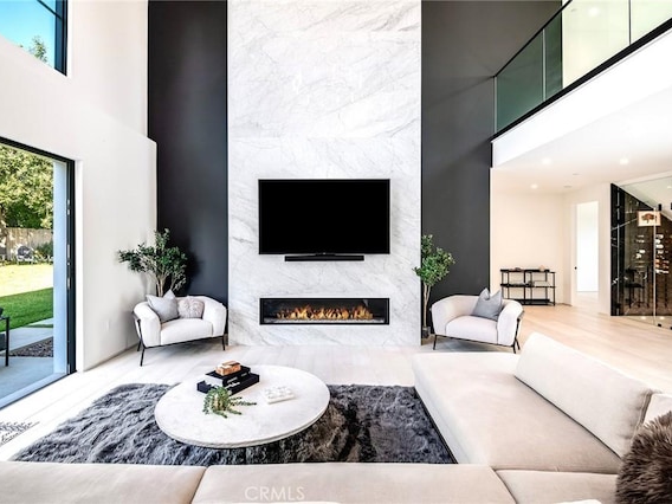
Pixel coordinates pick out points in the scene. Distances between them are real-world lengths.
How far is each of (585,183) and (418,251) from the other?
184 inches

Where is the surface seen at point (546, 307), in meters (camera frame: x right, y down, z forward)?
(4.65, 1.23, 7.85)

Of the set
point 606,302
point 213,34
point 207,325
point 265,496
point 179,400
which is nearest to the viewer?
point 265,496

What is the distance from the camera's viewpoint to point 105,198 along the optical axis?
4.04 meters

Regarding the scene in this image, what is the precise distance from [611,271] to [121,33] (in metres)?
9.16

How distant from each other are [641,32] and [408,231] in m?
2.93

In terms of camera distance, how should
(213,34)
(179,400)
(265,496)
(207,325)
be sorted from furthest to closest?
(213,34) > (207,325) > (179,400) > (265,496)

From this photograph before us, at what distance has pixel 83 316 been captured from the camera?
3.68m

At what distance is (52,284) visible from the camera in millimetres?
3513

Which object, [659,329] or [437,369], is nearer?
[437,369]

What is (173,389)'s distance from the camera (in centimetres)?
236

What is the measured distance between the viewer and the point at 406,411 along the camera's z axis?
2.75 m

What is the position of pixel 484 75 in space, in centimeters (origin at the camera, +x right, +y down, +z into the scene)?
(225, -268, 534)

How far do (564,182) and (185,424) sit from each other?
25.1ft

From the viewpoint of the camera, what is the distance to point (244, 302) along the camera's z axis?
4.84 meters

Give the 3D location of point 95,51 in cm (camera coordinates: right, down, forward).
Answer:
(-288, -239, 407)

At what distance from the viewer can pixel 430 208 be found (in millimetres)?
5269

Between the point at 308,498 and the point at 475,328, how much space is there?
3.58m

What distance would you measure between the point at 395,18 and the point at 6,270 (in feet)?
17.6

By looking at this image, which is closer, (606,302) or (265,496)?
(265,496)

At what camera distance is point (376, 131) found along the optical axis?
4.90 m

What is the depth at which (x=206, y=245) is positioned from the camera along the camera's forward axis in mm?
5200
